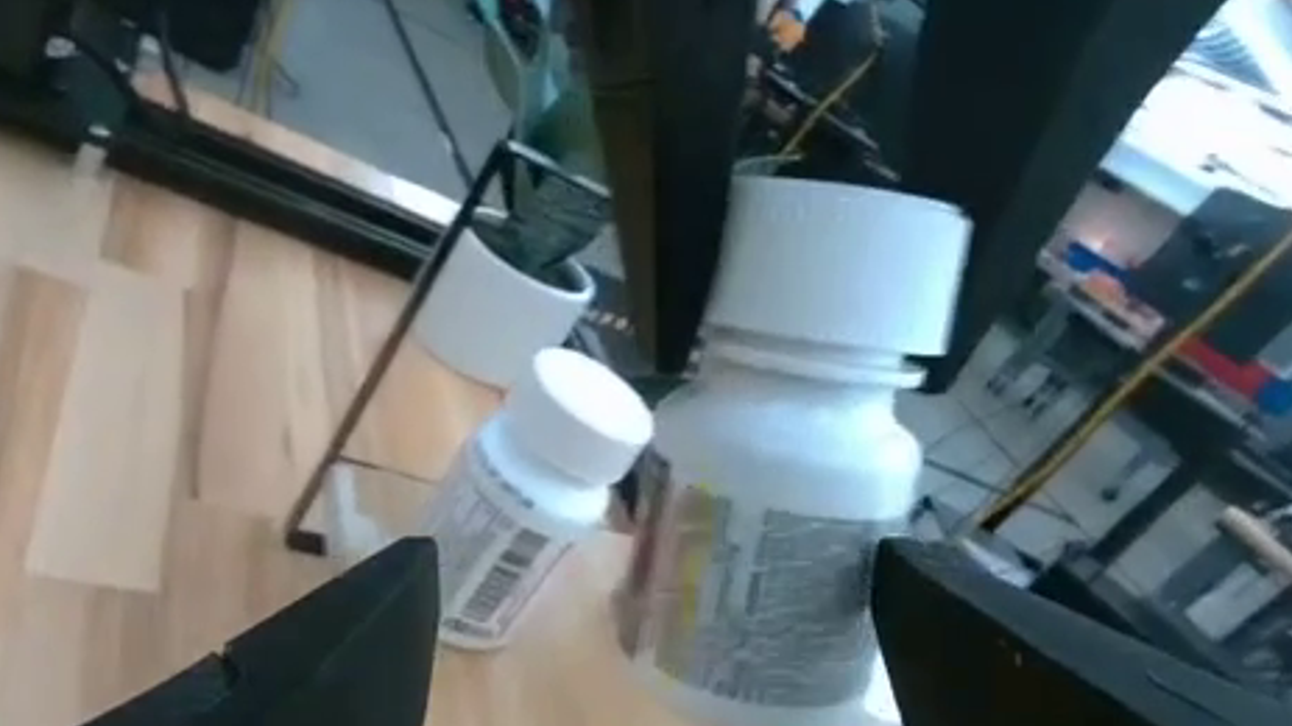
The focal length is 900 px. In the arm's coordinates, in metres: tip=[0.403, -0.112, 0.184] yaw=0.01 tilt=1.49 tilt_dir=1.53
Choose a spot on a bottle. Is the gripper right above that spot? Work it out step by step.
Bottle: pixel (537, 467)
Where the gripper would land: (670, 568)
Error right in the image: about 0.013 m, ignoring height (the point only appears left of the landing spot because of the viewpoint)
Error up in the image: about 0.145 m
Image right, in the arm's axes = (cos(yaw), sin(yaw)) = (cos(0.01), sin(0.01)) = (1.000, 0.010)
Image up, in the arm's axes = (-sin(yaw), cos(yaw)) = (-0.010, 1.000)
Move = error right * image right + error up * image up = 0.013 * (1.000, 0.010) + 0.145 * (-0.010, 1.000) = (0.012, 0.145) m
New position = tip + move = (0.403, -0.112) + (0.012, 0.145) = (0.415, 0.033) m
Distance to move = sqrt(0.012^2 + 0.145^2) = 0.145 m
Lined up (within 0.02 m)? 0.145 >= 0.02, so no
